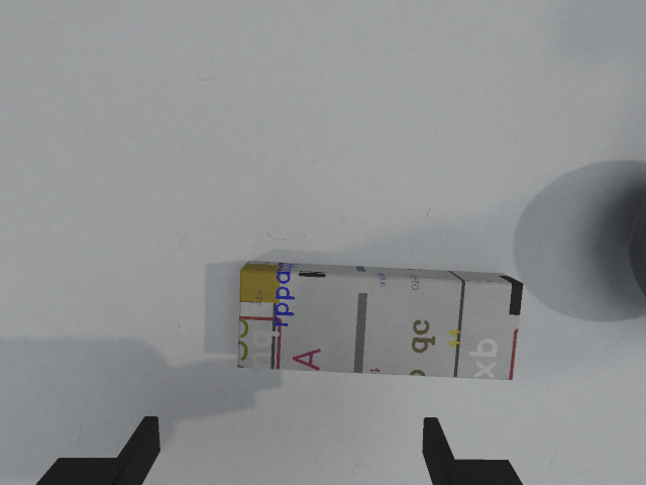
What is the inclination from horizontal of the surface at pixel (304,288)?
0 deg

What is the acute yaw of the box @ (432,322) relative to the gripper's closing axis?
3 deg

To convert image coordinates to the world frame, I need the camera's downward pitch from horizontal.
83 deg

